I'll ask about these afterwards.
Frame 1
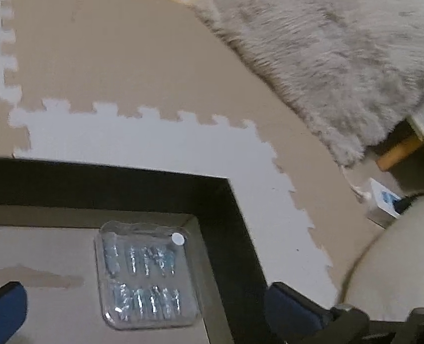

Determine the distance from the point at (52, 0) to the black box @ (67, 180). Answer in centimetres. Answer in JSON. {"estimate_cm": 32.2}
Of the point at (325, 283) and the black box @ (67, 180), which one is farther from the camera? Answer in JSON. {"estimate": "point at (325, 283)"}
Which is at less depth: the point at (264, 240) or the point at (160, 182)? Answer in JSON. {"estimate": "point at (160, 182)"}
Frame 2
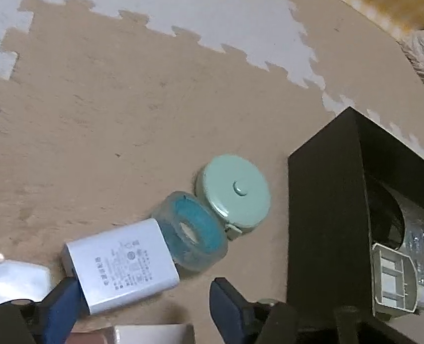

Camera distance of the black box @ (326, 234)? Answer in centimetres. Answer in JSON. {"estimate_cm": 21.5}
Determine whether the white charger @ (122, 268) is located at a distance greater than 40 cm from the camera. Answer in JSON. {"estimate": false}
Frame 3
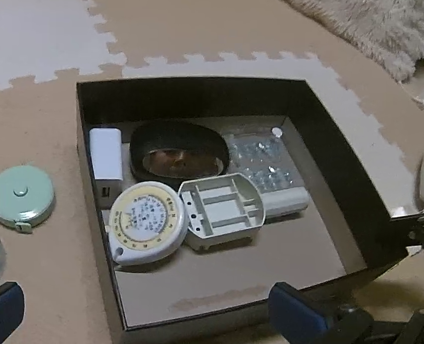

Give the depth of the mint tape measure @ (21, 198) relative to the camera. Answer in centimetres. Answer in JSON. {"estimate_cm": 23.6}
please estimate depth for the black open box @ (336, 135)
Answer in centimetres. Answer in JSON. {"estimate_cm": 29.3}
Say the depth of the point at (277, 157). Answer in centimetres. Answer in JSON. {"estimate_cm": 33.7}
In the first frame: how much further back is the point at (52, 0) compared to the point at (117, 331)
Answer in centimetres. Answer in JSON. {"estimate_cm": 19.1}
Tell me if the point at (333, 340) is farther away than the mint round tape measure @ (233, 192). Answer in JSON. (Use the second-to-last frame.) {"estimate": false}
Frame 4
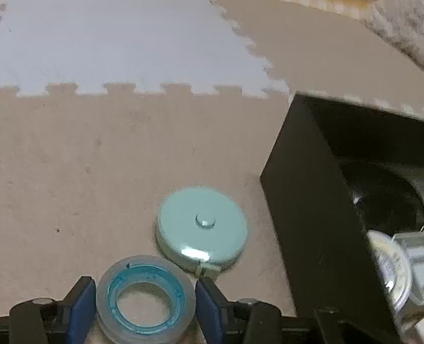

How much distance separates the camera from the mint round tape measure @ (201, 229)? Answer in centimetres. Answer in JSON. {"estimate_cm": 19.2}
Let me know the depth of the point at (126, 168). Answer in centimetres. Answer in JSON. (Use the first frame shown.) {"estimate_cm": 21.0}
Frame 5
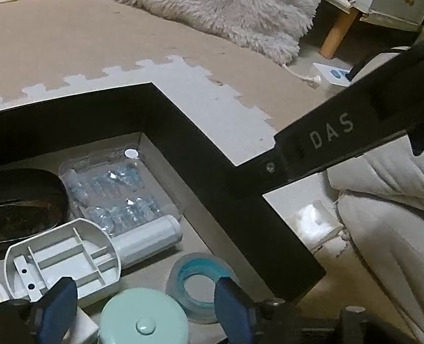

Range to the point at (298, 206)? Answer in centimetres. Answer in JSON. {"estimate_cm": 31.6}
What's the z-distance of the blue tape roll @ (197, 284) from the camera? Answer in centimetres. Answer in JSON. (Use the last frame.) {"estimate_cm": 22.6}
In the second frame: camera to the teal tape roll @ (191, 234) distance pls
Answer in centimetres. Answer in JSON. {"estimate_cm": 18.5}
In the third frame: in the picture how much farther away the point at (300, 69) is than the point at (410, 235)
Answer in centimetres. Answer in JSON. {"estimate_cm": 25.2}
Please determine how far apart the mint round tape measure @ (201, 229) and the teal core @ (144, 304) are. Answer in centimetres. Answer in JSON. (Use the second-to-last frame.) {"estimate_cm": 5.0}
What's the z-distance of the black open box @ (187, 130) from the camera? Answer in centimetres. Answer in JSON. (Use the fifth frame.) {"estimate_cm": 24.1}
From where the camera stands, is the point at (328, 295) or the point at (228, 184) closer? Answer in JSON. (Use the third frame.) {"estimate": "point at (328, 295)"}
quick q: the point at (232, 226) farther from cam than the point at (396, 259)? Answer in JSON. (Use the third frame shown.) {"estimate": true}
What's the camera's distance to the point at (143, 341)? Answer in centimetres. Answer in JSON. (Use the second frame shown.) {"estimate_cm": 13.7}
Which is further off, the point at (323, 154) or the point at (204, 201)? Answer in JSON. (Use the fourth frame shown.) {"estimate": "point at (204, 201)"}
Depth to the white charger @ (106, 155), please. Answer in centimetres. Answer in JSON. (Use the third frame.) {"estimate_cm": 24.9}
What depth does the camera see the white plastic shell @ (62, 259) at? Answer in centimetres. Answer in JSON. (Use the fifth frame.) {"estimate_cm": 19.3}
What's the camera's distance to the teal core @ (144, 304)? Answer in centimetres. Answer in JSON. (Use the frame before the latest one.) {"estimate_cm": 16.5}
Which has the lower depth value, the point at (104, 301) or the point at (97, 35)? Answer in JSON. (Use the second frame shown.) {"estimate": "point at (104, 301)"}
